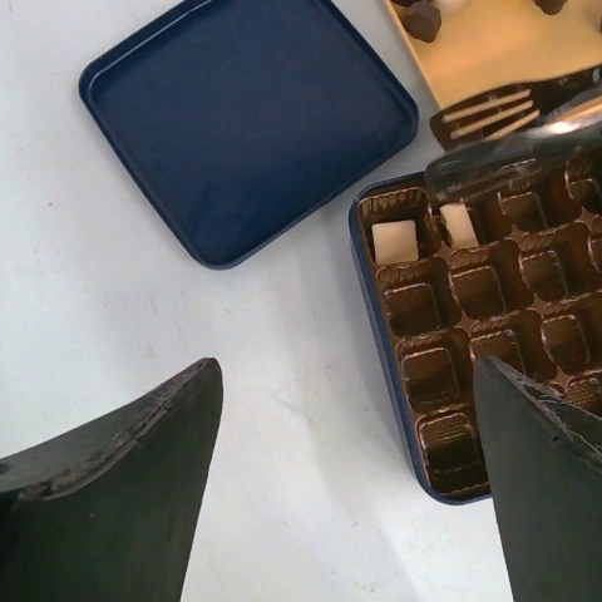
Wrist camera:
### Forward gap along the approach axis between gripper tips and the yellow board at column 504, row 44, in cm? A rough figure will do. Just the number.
31

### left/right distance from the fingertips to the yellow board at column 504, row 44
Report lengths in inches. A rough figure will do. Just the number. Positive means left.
-4

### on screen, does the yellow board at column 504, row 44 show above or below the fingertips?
above

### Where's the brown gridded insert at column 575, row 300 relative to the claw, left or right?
right

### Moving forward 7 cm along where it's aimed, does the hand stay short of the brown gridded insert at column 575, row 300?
yes

